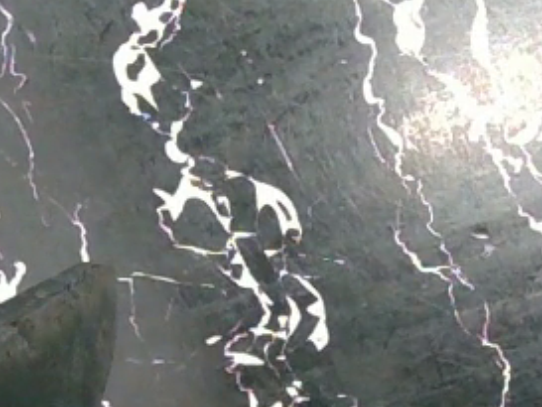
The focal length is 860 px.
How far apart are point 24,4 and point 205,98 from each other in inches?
2.92

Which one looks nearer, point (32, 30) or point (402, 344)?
point (32, 30)

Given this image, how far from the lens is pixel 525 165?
0.342 m

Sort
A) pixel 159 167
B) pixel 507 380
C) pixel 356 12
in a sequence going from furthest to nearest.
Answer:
pixel 507 380 > pixel 159 167 > pixel 356 12

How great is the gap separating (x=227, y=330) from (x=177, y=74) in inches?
4.32

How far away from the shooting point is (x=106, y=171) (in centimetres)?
34.9

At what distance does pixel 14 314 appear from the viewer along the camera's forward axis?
122 mm

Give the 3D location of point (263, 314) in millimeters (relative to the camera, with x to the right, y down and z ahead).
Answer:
(-2, 47, 367)

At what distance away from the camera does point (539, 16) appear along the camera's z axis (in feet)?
1.062

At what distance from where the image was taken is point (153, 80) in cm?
33.8

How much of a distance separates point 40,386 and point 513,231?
0.264m

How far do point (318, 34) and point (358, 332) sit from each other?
0.128 metres

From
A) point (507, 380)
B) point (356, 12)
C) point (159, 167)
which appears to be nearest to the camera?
point (356, 12)

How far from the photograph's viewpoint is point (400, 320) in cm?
36.6

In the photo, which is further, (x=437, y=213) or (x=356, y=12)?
(x=437, y=213)

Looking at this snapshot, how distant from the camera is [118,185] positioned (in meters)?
0.351

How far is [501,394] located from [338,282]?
0.300ft

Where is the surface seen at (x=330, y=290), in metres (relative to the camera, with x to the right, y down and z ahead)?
(0.026, 0.037, 0.362)

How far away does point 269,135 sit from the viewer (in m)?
0.343

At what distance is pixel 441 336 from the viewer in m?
0.367

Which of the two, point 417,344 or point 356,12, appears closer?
point 356,12

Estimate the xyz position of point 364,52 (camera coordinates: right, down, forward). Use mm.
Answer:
(37, -59, 331)

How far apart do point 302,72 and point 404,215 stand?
7.2cm
